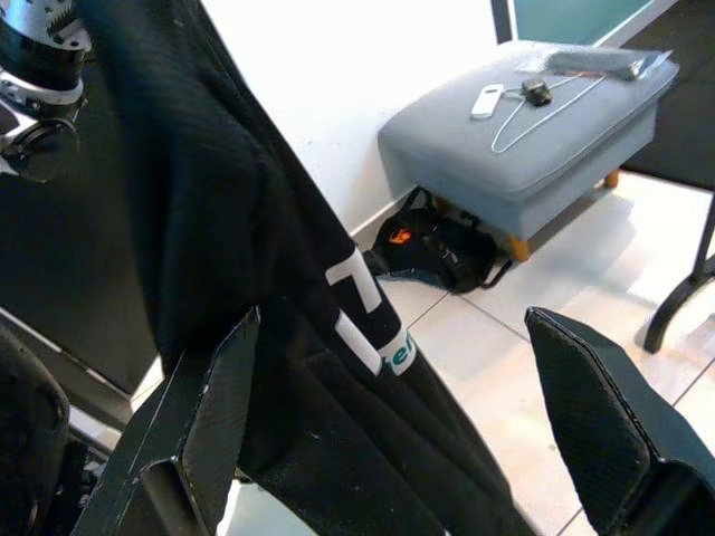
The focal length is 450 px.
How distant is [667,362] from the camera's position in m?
0.890

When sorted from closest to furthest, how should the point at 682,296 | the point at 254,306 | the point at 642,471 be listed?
the point at 642,471 → the point at 254,306 → the point at 682,296

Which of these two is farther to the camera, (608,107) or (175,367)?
(608,107)

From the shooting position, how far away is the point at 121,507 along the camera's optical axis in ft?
0.205

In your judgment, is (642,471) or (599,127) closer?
(642,471)

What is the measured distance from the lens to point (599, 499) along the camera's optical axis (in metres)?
0.076

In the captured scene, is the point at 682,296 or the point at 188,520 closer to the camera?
the point at 188,520

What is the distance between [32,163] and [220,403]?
15.95 inches

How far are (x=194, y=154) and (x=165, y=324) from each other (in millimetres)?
34

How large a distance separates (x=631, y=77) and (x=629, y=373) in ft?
3.739

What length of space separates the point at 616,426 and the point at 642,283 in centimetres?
111.7

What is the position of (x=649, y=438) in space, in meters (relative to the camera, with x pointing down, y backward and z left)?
(0.027, -0.068, -0.044)

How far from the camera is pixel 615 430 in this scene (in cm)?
7.4

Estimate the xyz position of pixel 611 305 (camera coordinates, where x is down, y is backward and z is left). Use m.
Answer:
(0.097, -1.010, -0.568)

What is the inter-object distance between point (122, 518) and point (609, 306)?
1.116 meters

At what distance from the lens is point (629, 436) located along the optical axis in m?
0.071

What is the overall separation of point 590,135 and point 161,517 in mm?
1056

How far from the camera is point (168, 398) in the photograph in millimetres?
75

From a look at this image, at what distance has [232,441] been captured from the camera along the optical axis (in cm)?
8.3

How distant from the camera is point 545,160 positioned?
0.939m

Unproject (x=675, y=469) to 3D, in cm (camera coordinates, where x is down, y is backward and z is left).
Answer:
(3.0, -6.5, -4.6)

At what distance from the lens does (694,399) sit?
833 mm

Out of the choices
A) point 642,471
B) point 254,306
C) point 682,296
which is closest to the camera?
point 642,471
